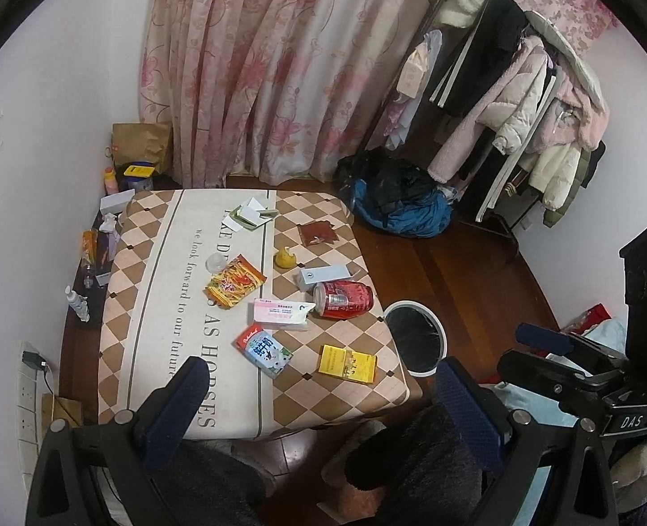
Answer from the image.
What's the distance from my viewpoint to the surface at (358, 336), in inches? around 20.2in
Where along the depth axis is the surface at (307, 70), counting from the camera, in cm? around 98.1cm
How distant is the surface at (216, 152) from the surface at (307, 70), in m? around 0.541m
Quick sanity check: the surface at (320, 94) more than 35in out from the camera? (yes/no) yes
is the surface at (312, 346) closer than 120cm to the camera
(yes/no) yes
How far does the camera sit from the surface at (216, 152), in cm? around 108.3cm
